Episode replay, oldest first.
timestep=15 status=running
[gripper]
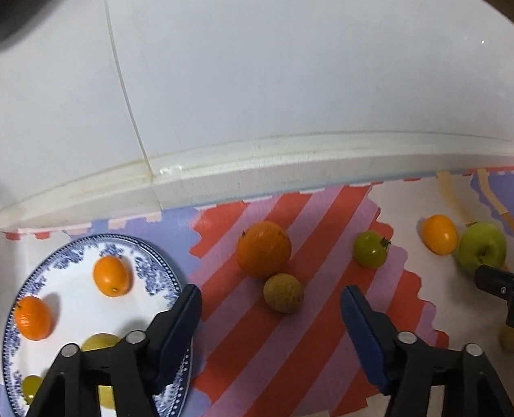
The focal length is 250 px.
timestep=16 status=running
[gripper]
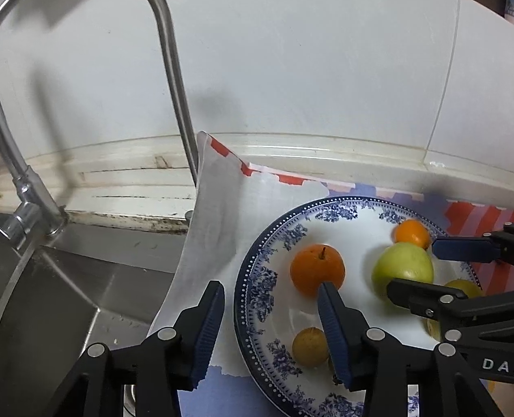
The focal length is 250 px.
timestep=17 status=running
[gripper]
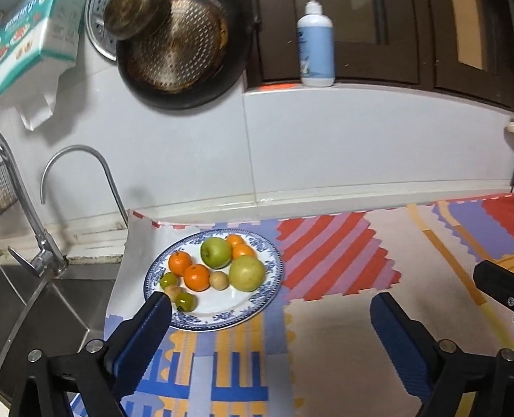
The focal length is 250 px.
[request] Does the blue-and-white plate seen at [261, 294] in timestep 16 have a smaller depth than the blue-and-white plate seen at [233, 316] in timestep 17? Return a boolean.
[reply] True
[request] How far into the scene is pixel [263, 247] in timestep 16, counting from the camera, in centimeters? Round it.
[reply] About 20 centimeters.
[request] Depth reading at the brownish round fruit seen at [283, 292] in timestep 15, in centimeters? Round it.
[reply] About 15 centimeters.
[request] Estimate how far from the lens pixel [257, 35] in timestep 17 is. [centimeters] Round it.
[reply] About 37 centimeters.
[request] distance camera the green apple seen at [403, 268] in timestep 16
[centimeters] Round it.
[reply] About 14 centimeters.
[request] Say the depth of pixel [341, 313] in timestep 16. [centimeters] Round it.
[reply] About 9 centimeters.
